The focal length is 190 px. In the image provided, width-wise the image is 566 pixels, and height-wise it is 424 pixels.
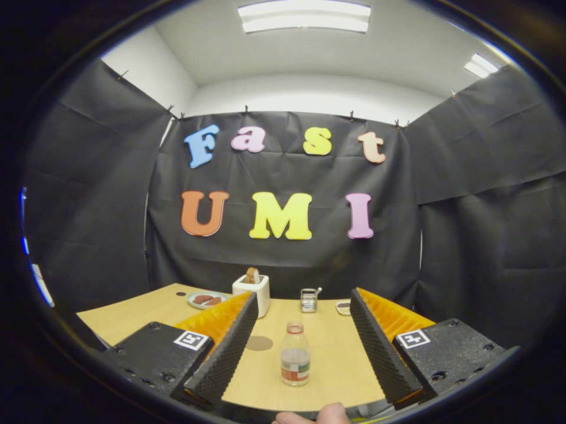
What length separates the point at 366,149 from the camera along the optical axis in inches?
46.22

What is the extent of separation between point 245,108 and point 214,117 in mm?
269

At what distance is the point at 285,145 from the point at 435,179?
99.2 cm

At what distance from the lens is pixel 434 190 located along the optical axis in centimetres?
88.5

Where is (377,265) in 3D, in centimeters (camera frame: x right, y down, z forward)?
(52.2, 34.2, 95.2)

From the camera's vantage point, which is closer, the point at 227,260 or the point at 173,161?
the point at 227,260

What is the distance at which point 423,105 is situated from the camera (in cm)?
165.1

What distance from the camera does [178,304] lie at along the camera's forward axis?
67.8 cm

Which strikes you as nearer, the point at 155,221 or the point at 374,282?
the point at 374,282

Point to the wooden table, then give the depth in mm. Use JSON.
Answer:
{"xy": [332, 353], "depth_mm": 384}

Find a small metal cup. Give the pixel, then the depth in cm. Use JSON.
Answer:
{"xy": [308, 300], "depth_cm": 72.9}

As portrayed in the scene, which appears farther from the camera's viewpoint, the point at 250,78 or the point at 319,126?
the point at 250,78

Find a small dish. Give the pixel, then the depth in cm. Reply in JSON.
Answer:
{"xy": [343, 307], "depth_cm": 70.0}

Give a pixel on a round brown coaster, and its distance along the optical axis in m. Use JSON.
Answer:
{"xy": [259, 343], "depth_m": 0.456}

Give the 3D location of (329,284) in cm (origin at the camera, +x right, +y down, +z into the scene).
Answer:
(24.2, 44.8, 94.6)

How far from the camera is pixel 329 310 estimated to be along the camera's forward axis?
678 mm

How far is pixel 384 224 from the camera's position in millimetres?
1015

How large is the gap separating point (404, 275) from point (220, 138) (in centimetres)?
162.0

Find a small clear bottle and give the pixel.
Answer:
[295,354]

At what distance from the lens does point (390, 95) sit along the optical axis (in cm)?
172.9

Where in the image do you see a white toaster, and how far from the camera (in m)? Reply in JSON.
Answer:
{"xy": [263, 297], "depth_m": 0.673}

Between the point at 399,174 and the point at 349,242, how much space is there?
2.113ft

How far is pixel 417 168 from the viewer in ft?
3.452
